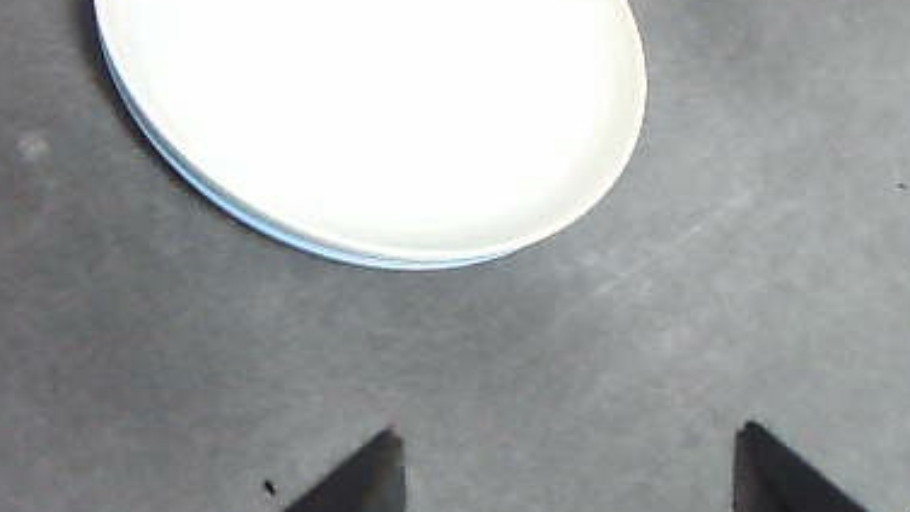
How far should the hand move laterally to line up with the white plate at (x=370, y=39) in inches? Answer in JSON. Count right as positive.
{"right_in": -3.1}
How far does the white plate at (x=370, y=39) lie from the point of view of this shot in inches? Answer in JSON.
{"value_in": 16.7}
